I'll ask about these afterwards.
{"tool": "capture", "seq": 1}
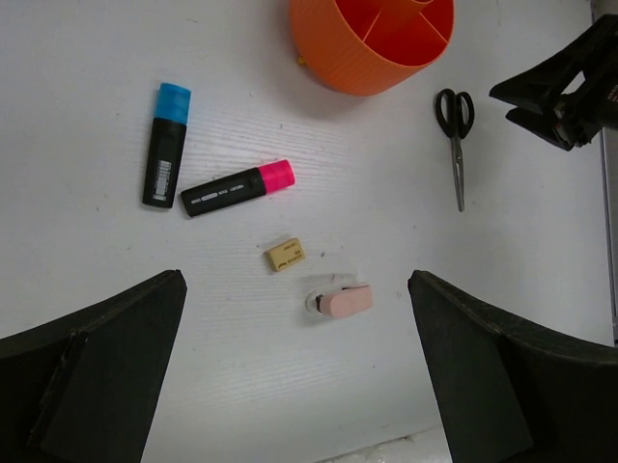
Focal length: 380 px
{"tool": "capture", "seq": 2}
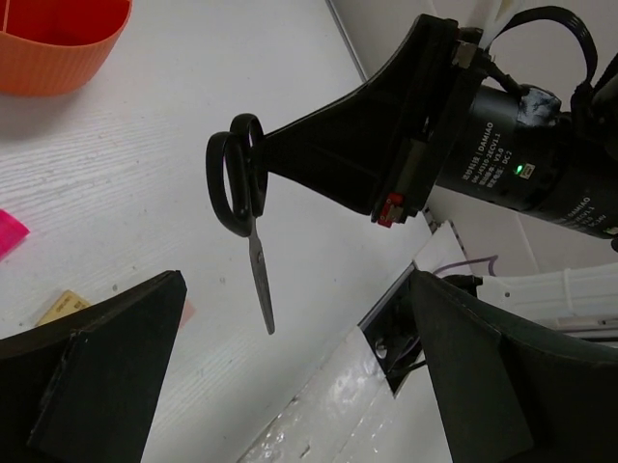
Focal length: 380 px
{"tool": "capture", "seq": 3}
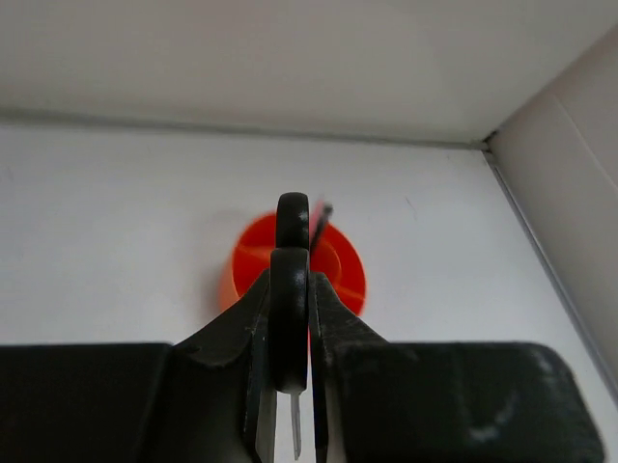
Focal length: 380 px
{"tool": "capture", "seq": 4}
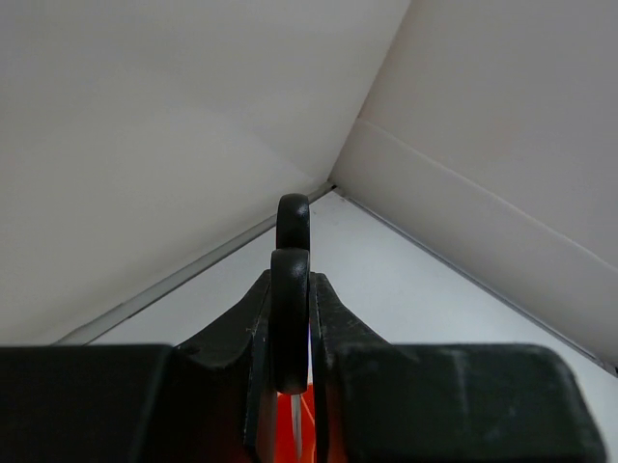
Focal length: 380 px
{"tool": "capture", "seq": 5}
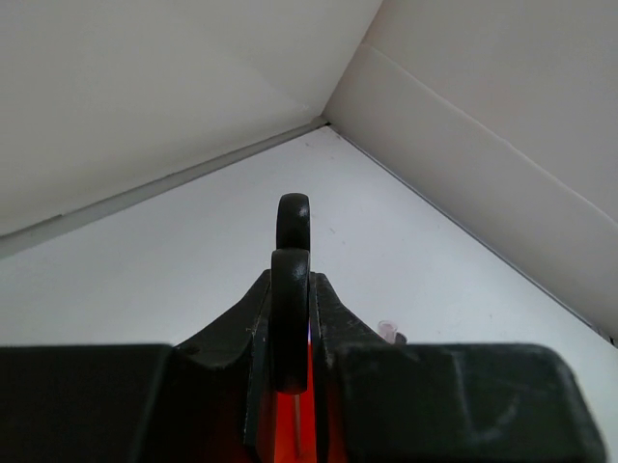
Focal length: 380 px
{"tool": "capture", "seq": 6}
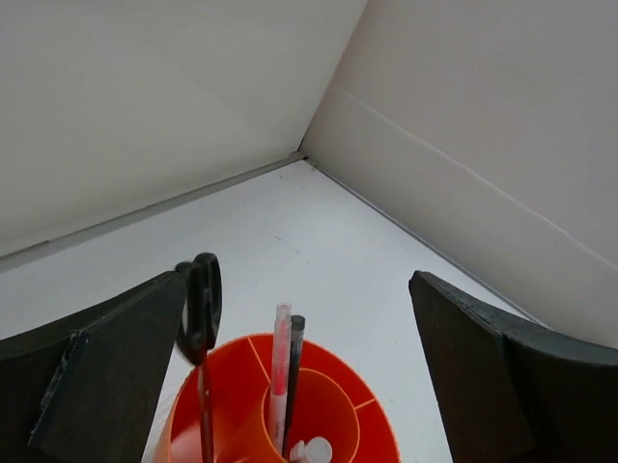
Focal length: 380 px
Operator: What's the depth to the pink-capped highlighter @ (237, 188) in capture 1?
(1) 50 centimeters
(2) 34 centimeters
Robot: 2
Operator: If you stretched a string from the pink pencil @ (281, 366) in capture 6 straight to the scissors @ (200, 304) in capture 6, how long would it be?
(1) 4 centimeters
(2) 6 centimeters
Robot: 2
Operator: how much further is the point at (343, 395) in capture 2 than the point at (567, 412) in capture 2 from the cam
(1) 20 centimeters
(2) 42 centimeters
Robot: 2
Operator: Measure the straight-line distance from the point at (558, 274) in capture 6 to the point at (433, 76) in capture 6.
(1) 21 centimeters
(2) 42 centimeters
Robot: 2
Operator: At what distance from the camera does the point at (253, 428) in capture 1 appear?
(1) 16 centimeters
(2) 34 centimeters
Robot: 2
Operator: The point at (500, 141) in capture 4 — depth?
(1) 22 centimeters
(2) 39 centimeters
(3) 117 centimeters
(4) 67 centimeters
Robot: 4
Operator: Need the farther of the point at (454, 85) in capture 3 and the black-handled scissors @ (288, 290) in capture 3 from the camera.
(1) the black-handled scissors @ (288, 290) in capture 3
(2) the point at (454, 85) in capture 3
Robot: 2
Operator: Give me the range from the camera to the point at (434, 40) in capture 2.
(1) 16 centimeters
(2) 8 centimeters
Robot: 1
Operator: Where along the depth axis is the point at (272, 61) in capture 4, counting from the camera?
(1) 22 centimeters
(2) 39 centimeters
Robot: 2
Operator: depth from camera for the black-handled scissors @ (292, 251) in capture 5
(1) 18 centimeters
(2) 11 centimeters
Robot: 2
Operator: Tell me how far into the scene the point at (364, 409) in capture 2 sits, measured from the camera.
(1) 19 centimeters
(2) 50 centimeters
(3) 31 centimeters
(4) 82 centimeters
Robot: 2
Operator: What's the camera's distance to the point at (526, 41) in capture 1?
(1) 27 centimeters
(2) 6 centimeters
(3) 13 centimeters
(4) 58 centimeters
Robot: 4
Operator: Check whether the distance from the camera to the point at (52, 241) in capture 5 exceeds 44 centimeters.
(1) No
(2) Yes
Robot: 1
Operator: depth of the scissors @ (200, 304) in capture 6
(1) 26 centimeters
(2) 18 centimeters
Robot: 2
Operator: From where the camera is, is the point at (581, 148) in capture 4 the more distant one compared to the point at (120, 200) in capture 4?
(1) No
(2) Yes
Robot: 2
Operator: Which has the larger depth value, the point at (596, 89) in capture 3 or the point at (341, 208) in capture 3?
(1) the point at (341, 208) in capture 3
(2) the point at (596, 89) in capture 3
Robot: 2
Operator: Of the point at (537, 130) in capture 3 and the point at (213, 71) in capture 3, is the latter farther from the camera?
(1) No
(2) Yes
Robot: 1
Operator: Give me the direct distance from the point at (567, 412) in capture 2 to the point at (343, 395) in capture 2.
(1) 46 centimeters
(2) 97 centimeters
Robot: 1
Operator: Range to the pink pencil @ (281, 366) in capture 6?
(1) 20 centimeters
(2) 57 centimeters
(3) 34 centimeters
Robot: 1
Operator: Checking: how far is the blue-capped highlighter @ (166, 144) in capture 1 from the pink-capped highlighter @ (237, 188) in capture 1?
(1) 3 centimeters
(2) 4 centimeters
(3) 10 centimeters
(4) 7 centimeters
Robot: 4
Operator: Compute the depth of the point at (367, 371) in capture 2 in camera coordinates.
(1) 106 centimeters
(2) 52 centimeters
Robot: 2
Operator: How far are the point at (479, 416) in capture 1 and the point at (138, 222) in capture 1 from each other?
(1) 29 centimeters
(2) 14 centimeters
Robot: 1
